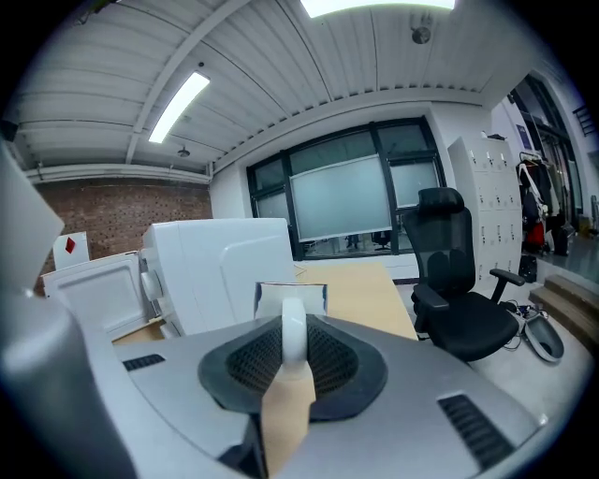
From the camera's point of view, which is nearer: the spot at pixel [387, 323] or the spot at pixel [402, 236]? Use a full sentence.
Comparing how far the spot at pixel [387, 323] and the spot at pixel [402, 236] are from the camera, the nearer is the spot at pixel [387, 323].
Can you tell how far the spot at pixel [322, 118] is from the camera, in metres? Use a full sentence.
In this image, the depth of the spot at pixel [322, 118] is roughly 1.85 m.
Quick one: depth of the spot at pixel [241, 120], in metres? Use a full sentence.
In this image, the depth of the spot at pixel [241, 120] is roughly 1.82 m.
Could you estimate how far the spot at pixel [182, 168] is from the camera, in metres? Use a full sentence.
From the lens, the spot at pixel [182, 168] is about 2.57 m away.
